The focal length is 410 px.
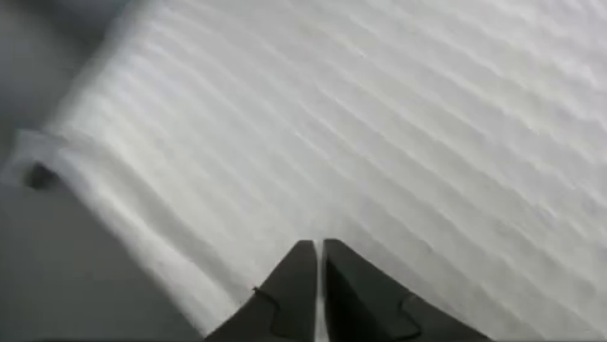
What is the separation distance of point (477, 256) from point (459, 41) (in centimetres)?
6.4

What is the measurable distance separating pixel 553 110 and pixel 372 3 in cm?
6.6

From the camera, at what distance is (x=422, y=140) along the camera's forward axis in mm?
124

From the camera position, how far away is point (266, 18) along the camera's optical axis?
15.9cm

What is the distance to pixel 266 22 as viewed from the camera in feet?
0.520

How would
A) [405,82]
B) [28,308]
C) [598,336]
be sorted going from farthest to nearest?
[28,308]
[405,82]
[598,336]

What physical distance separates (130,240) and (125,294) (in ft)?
0.069

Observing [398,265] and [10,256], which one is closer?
[398,265]

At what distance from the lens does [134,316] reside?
0.147 m

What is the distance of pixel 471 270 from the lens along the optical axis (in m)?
0.111

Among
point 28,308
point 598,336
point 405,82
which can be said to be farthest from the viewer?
point 28,308

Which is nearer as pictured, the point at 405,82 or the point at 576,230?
the point at 576,230

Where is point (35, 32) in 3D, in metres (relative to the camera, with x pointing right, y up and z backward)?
(-0.147, 0.076, -0.217)

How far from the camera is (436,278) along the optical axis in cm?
11.3

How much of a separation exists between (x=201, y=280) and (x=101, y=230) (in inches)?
2.17

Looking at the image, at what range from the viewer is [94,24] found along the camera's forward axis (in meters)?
0.200

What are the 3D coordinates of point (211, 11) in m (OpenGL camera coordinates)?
(-0.039, 0.066, -0.171)

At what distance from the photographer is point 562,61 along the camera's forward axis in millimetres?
115

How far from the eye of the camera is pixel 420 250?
0.383 feet

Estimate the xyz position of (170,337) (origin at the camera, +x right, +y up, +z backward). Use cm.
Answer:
(-4.7, -5.9, -13.9)

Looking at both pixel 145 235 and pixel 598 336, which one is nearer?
pixel 598 336

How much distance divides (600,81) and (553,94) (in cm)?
1.1

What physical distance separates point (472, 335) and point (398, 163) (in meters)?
0.070
